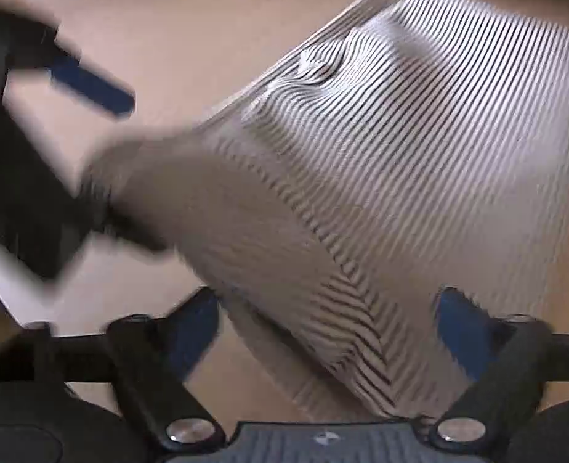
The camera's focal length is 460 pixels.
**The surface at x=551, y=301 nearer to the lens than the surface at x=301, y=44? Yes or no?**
Yes.

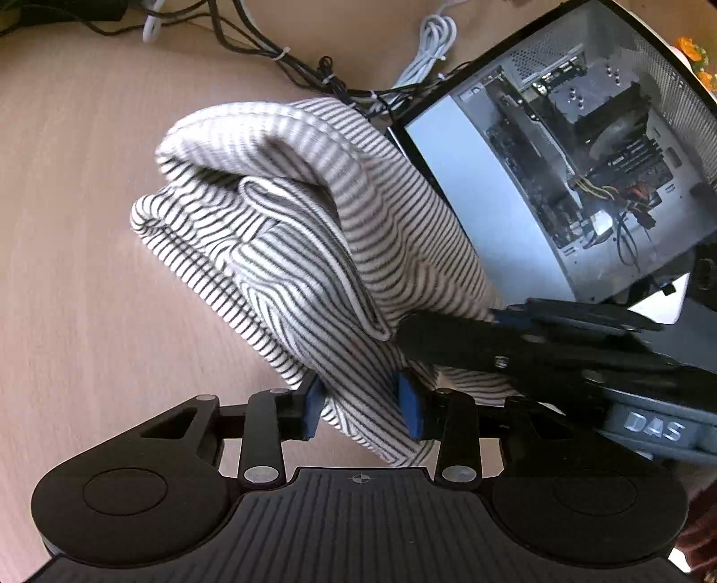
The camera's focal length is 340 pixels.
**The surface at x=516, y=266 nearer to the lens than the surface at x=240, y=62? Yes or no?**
No.

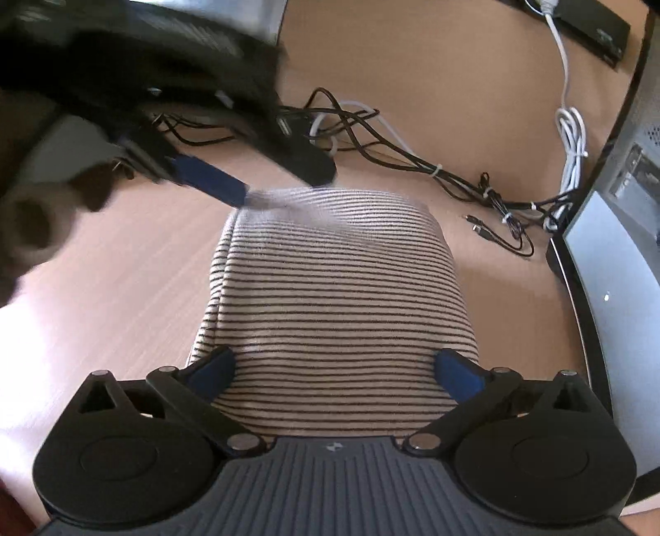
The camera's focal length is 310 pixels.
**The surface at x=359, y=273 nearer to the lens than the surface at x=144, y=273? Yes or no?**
Yes.

